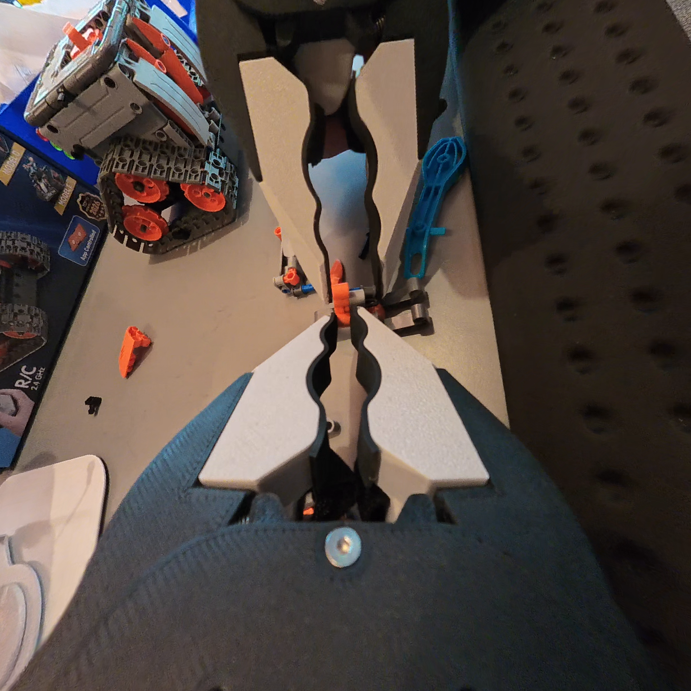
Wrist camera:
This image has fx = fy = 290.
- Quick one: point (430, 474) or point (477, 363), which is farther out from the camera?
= point (477, 363)
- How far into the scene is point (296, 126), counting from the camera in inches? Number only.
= 4.7
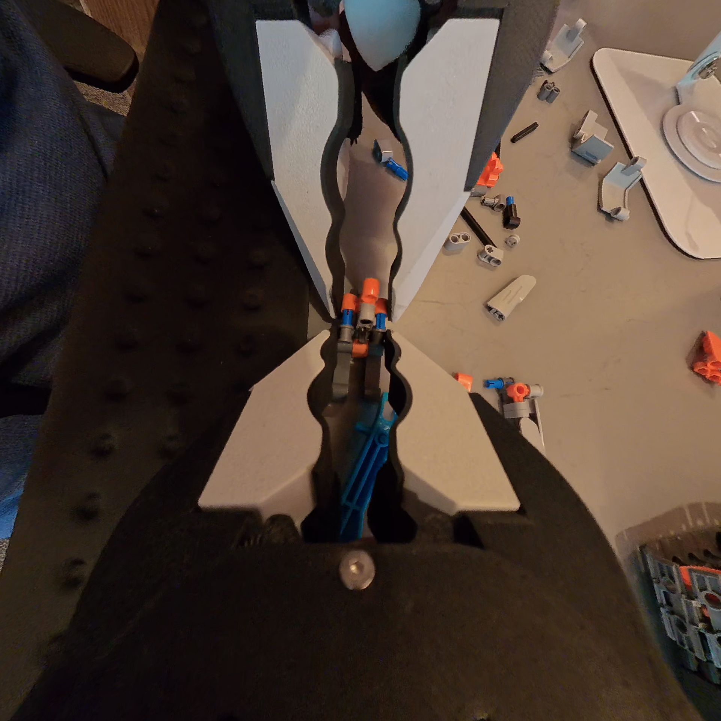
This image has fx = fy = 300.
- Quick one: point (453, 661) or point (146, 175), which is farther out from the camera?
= point (146, 175)
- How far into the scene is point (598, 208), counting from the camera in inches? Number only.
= 9.4
